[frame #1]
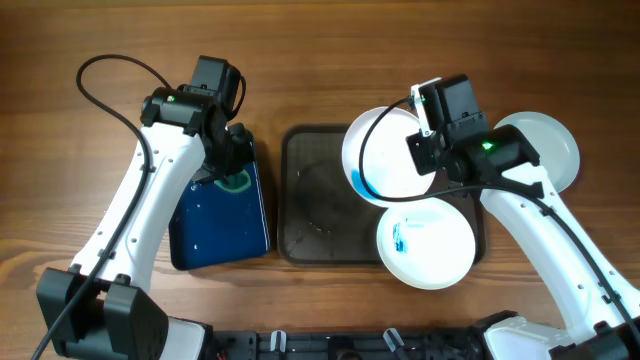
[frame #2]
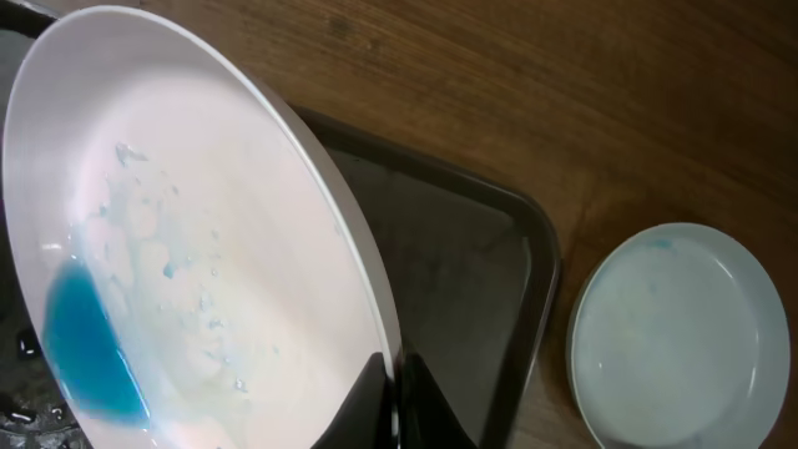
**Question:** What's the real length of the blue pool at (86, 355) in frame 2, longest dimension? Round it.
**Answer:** 6 cm

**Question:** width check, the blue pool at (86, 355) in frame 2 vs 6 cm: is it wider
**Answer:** No

